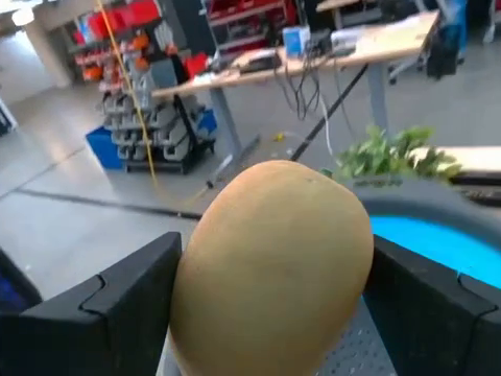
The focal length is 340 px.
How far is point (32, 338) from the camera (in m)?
0.041
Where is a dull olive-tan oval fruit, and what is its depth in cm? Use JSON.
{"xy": [273, 267], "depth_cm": 7.4}
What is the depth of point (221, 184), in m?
2.644
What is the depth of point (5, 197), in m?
3.803
